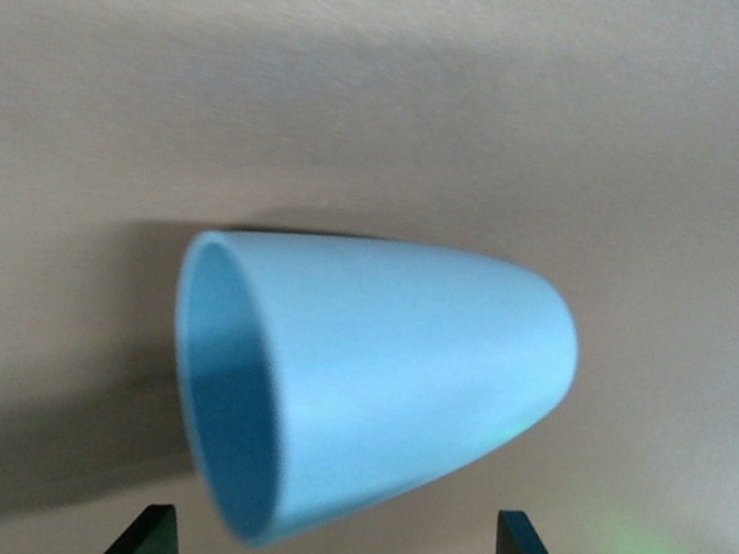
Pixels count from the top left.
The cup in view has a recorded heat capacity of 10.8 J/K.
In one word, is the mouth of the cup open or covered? Open
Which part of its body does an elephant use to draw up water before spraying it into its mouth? Its trunk
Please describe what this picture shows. The picture shows a light blue cup on a plain greyish-beige surface, with the dark tips of a gripper visible at the bottom edge.
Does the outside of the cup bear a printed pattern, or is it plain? The outside of the cup is plain, with no printed pattern.
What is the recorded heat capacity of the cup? 10.8 J/K
Left or right of the claw is the cup @ (382, 377)? Right.
